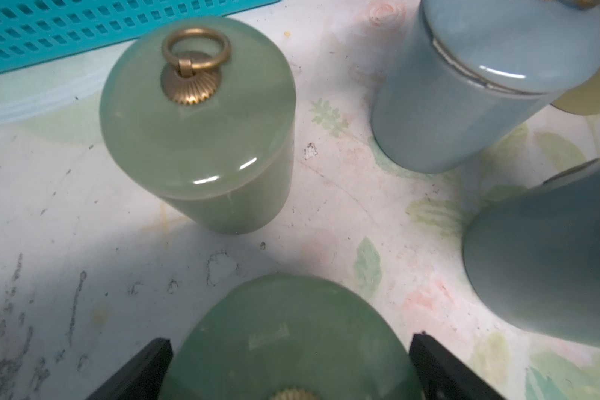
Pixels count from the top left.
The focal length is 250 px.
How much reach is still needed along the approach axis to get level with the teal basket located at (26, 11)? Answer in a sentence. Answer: For the fingertips to be even with the teal basket located at (26, 11), the arm must advance 0.140m.
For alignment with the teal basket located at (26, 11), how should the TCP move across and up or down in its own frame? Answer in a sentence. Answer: Centering the claw on the teal basket located at (26, 11) means moving it 0.175m left and 0.116m up.
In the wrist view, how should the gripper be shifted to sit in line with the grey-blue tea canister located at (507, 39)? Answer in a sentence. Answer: To aim the arm at the grey-blue tea canister located at (507, 39), jog it 0.083m right and 0.095m up.
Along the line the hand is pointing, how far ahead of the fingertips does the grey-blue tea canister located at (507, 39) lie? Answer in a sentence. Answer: Moving straight along its axis, the tool tip reaches the level of the grey-blue tea canister located at (507, 39) after 0.049m.
